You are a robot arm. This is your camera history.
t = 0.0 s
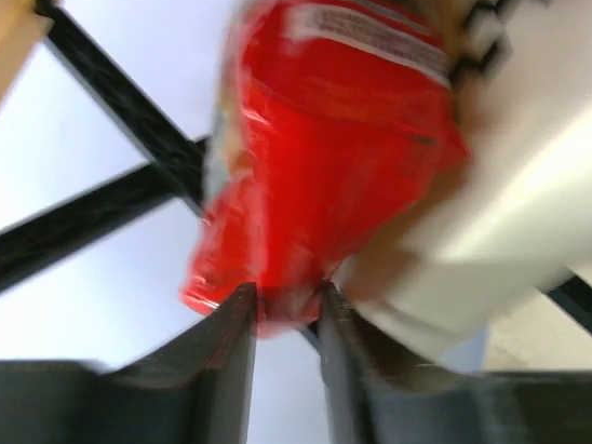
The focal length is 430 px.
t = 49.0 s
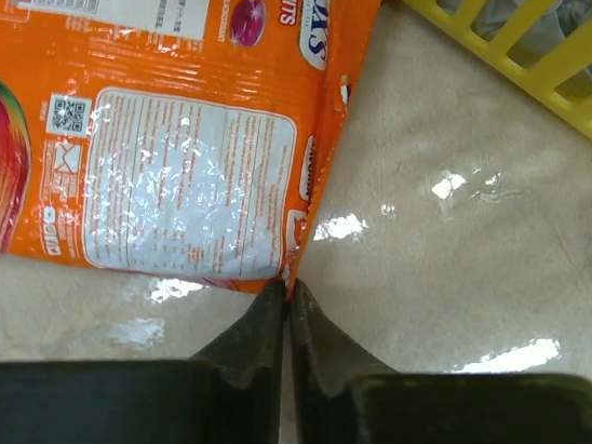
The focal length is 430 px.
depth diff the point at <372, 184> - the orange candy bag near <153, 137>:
0.026 metres
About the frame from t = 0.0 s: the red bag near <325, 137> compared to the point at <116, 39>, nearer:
The red bag near <325, 137>
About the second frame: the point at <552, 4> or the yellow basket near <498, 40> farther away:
The yellow basket near <498, 40>
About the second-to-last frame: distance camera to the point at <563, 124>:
0.089 metres
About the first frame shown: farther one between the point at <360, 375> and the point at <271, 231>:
The point at <271, 231>
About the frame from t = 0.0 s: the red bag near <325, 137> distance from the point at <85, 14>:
0.373 metres
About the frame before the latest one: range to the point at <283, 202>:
0.110 metres
